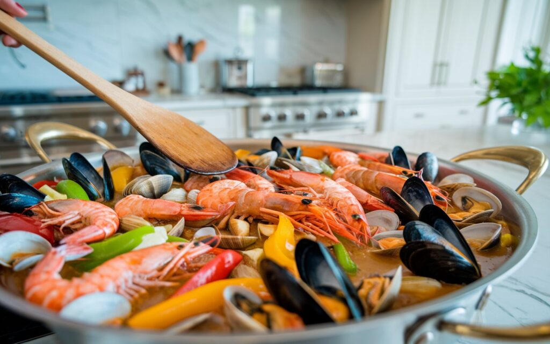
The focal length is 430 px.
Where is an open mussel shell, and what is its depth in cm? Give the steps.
Location: (326, 274)
Edge pixels: (297, 244), (362, 316)
Size in the image = √((362 − 297)² + (316 − 244)²) = 97 px
Real size ≈ 6.4 cm
Distance from the camera = focal length × real size / size in the image = 430 × 6.4 / 97 = 28.4 cm
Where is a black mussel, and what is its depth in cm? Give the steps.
Location: (438, 262)
Edge pixels: (400, 250), (480, 276)
Size in the image = √((480 − 400)² + (276 − 250)²) = 84 px
Real size ≈ 5.9 cm
Distance from the camera = focal length × real size / size in the image = 430 × 5.9 / 84 = 30.2 cm
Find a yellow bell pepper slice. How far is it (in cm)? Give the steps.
Location: (190, 303)
Edge pixels: (129, 325), (260, 279)
Size in the image = √((260 − 129)² + (325 − 279)²) = 139 px
Real size ≈ 8.7 cm
Distance from the camera = focal length × real size / size in the image = 430 × 8.7 / 139 = 26.9 cm
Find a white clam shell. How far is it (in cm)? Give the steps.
Location: (97, 308)
Edge pixels: (59, 312), (131, 305)
Size in the image = √((131 − 59)² + (312 − 305)²) = 72 px
Real size ≈ 4.3 cm
Distance from the camera = focal length × real size / size in the image = 430 × 4.3 / 72 = 25.7 cm
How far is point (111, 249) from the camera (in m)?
0.32
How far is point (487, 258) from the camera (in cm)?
34.1
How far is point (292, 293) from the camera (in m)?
0.25
